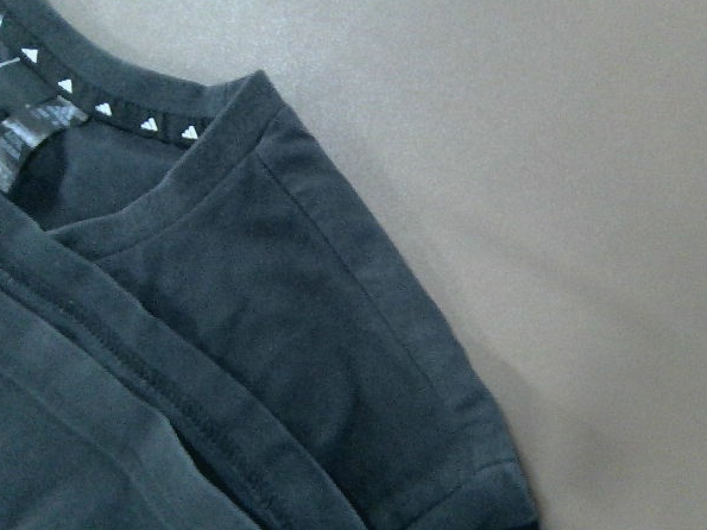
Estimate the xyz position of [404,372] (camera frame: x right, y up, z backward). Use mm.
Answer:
(16, -33, -170)

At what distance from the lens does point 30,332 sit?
0.20 metres

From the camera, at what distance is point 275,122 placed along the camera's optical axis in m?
0.19

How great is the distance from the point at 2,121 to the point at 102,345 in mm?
97

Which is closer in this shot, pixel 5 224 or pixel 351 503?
pixel 351 503

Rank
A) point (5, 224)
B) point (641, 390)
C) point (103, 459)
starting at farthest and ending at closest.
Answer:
point (5, 224)
point (103, 459)
point (641, 390)

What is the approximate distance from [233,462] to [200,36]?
6.08 inches

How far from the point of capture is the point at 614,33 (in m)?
0.18

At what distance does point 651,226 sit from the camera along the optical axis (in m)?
0.17

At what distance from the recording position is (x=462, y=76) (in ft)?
0.61

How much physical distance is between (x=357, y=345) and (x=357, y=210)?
44 mm

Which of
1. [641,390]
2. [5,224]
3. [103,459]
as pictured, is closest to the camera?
[641,390]

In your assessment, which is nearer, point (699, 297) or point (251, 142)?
point (699, 297)

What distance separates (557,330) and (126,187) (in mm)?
156

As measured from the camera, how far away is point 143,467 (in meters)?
0.18

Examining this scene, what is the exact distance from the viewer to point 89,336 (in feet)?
0.63

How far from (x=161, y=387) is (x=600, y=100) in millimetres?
172

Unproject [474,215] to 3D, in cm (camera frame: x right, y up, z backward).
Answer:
(3.9, 1.6, -17.8)

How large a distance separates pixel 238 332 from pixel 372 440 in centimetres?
5.6

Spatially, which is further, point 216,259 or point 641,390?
point 216,259

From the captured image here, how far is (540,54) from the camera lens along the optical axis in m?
0.18

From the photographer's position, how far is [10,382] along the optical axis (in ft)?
0.65

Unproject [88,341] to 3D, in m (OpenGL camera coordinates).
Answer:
(-0.093, -0.027, -0.193)
